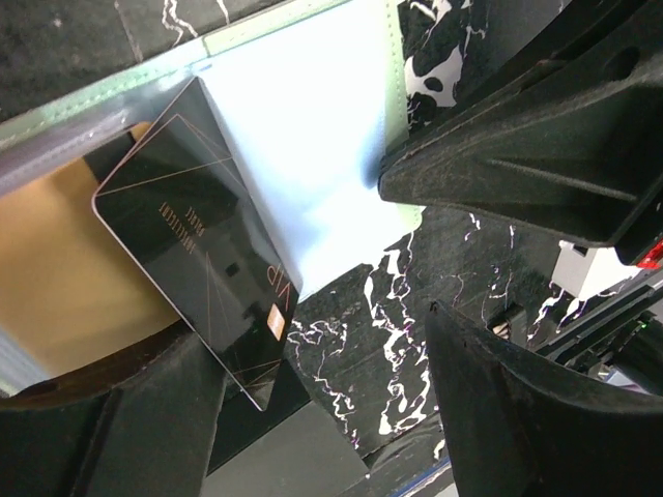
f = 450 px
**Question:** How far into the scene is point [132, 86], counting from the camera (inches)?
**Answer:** Roughly 4.6 inches.

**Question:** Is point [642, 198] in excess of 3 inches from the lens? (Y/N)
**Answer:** Y

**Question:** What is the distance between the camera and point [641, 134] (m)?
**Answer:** Close to 0.127 meters.

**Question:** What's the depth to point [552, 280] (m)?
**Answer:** I'd say 0.303 meters.

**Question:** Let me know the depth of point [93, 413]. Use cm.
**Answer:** 6.5 centimeters, roughly.

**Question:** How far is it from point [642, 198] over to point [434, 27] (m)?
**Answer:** Straight line: 0.086 meters.

